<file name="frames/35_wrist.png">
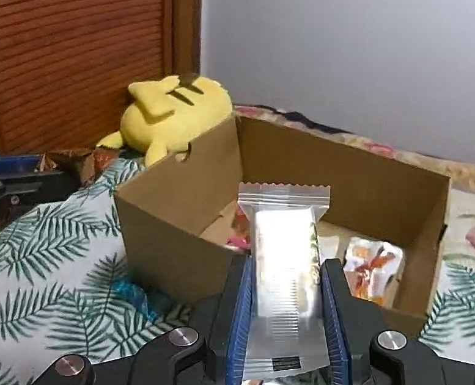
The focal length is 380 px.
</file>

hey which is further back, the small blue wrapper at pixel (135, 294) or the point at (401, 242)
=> the point at (401, 242)
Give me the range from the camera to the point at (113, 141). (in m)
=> about 1.10m
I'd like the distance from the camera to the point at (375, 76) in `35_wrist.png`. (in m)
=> about 1.89m
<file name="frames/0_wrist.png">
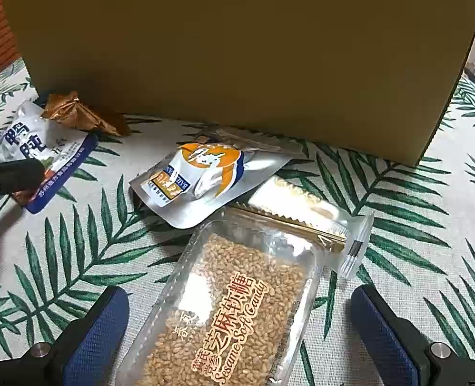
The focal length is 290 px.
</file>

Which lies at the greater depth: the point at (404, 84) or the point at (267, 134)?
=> the point at (267, 134)
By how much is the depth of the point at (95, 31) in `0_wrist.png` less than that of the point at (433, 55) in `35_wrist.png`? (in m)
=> 1.52m
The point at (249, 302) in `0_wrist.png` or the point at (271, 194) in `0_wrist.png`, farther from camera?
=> the point at (271, 194) in `0_wrist.png`
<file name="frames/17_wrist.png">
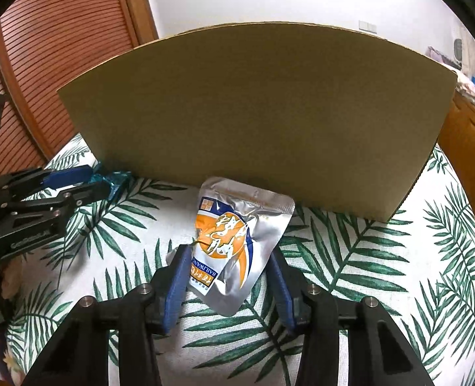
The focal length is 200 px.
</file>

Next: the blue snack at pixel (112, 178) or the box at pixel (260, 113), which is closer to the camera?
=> the box
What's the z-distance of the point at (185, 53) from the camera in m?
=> about 0.08m
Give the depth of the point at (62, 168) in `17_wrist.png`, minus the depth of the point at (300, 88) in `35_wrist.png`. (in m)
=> -1.90m
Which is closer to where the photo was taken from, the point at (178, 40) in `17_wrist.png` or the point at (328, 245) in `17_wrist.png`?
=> the point at (178, 40) in `17_wrist.png`
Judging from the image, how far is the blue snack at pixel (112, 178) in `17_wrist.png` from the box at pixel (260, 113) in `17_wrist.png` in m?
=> about 0.17m
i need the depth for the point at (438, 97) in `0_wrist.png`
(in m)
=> about 0.12m
